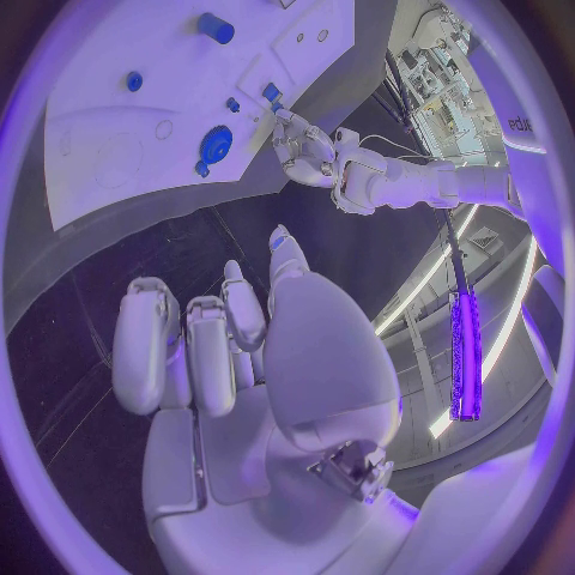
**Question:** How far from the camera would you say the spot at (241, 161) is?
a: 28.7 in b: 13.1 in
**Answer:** b

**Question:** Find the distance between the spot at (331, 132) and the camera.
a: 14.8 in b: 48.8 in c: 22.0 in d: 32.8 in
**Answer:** c

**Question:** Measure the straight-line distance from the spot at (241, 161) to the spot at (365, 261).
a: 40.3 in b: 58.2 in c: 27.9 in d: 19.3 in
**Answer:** a

